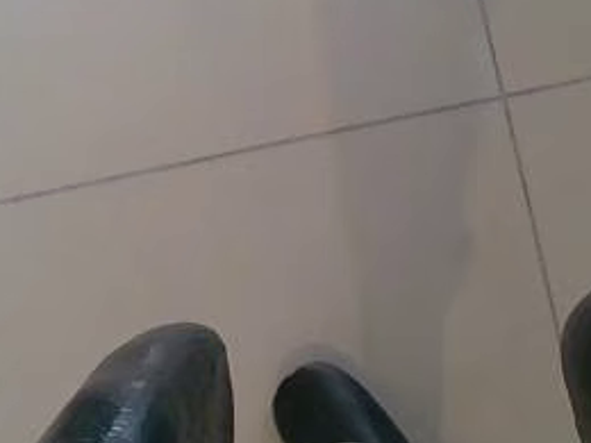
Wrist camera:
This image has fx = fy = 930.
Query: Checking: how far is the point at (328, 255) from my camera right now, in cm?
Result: Roughly 67.7 cm.
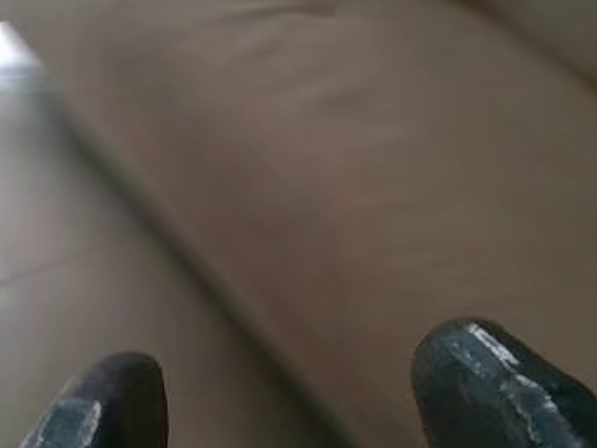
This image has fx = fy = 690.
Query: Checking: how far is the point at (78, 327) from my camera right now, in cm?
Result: Roughly 85.8 cm.
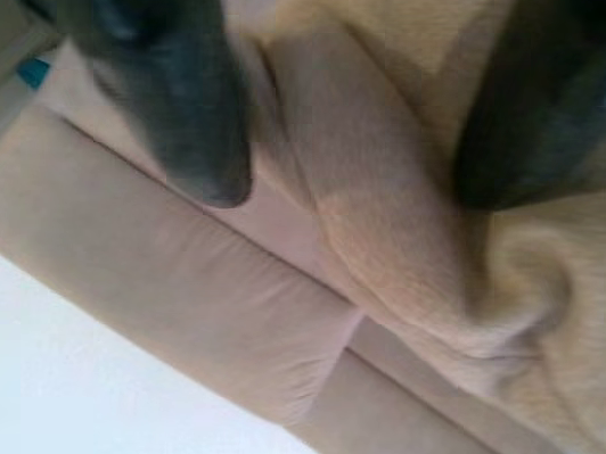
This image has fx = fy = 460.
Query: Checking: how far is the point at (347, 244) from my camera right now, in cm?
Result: Roughly 8.9 cm.
